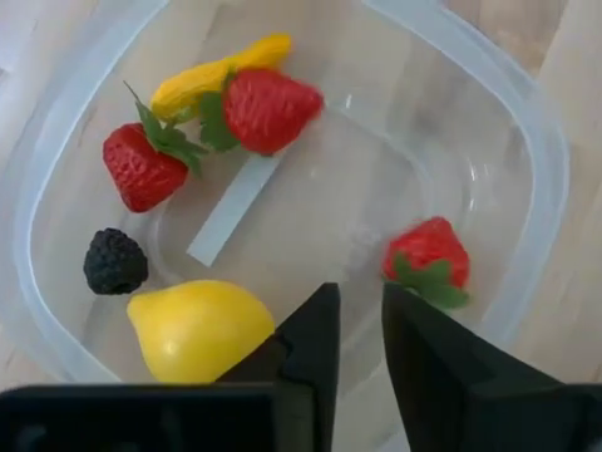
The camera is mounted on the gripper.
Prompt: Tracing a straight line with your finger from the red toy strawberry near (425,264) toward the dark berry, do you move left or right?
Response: left

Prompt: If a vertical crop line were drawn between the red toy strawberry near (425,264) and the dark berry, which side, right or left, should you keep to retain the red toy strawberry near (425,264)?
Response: right

